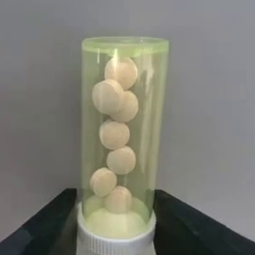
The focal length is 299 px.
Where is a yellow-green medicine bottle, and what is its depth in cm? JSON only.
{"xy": [120, 138], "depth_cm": 7.9}
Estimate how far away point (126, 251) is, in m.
0.087
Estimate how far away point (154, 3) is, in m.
0.086
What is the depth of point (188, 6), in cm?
8.8
